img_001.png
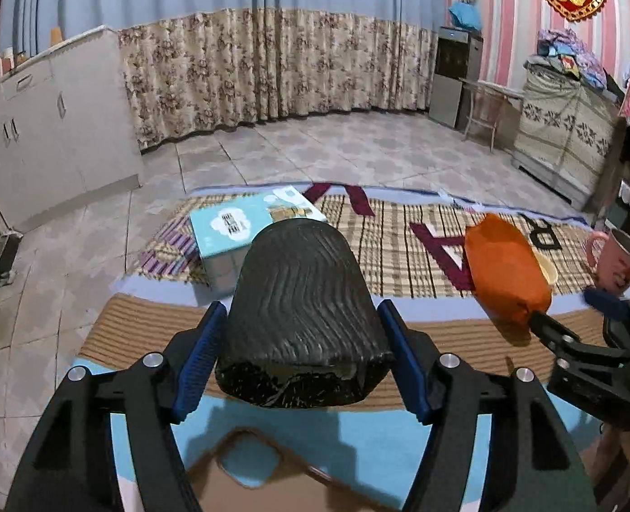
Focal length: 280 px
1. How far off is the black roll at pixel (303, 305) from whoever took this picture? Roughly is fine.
0.1 metres
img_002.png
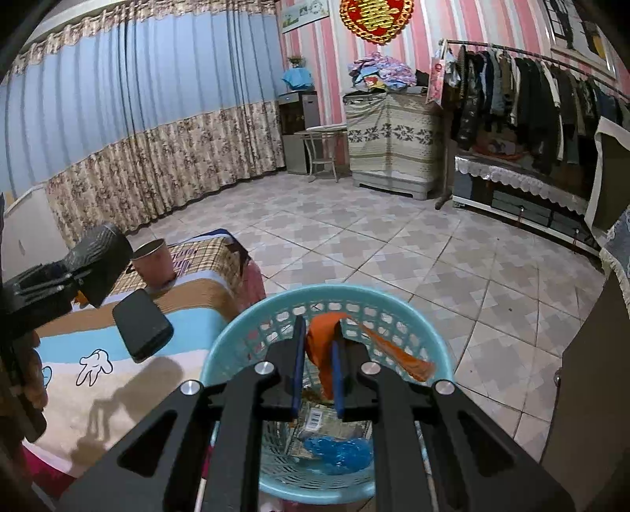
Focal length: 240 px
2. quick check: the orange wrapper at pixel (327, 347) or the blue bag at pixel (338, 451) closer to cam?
The orange wrapper
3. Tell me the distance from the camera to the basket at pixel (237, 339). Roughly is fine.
0.3 metres
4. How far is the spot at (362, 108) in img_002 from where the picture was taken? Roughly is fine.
1.7 metres
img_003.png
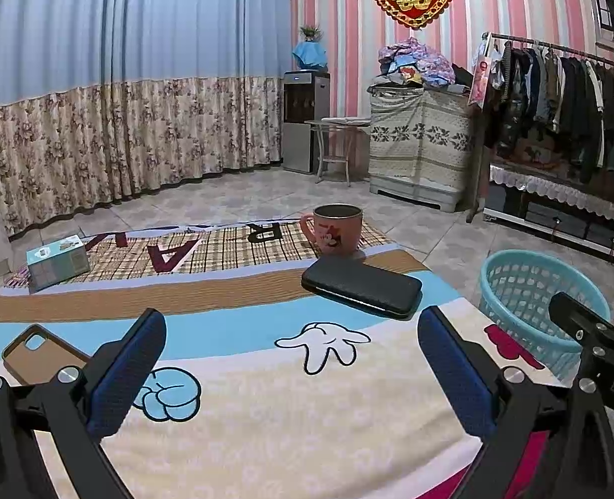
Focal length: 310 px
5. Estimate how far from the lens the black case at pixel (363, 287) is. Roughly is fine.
0.4 metres
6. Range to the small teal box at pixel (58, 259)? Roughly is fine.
0.4 metres
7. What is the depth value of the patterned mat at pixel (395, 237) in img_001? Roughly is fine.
0.3 metres
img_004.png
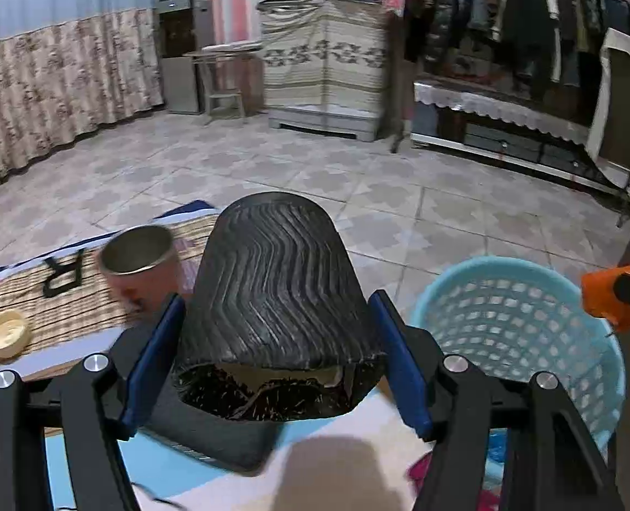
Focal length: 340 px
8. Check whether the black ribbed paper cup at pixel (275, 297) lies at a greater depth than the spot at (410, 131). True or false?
False
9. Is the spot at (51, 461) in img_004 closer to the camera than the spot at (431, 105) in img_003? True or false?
True
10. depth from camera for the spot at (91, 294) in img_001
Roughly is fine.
0.8 metres
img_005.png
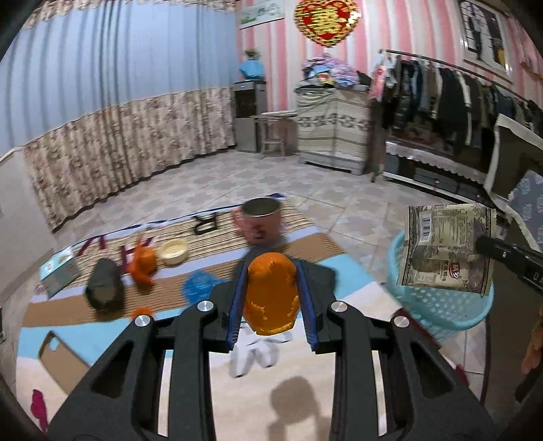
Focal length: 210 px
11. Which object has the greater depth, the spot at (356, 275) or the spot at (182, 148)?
The spot at (182, 148)
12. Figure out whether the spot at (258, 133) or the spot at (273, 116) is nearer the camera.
The spot at (273, 116)
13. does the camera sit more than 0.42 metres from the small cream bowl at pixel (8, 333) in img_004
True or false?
False
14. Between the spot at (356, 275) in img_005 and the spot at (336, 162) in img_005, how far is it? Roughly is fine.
1.9 metres
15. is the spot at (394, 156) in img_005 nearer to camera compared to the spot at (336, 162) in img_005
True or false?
True
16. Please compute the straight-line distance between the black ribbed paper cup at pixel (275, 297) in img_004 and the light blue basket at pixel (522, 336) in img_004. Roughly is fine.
0.4 metres
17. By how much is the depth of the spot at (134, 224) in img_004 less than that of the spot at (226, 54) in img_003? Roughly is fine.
1.1 metres
